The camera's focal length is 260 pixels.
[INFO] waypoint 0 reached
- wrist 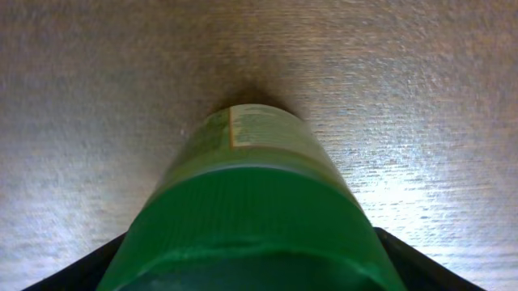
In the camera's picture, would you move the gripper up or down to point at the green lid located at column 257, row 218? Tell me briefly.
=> Needs to go up.
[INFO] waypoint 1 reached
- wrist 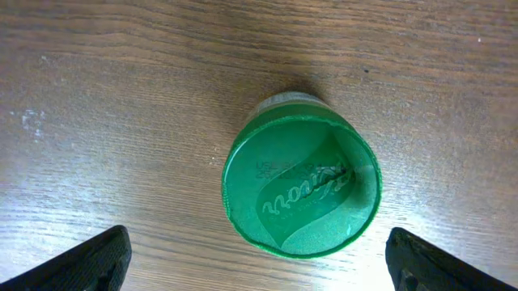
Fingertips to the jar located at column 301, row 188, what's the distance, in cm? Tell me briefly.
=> It measures 3.0 centimetres.
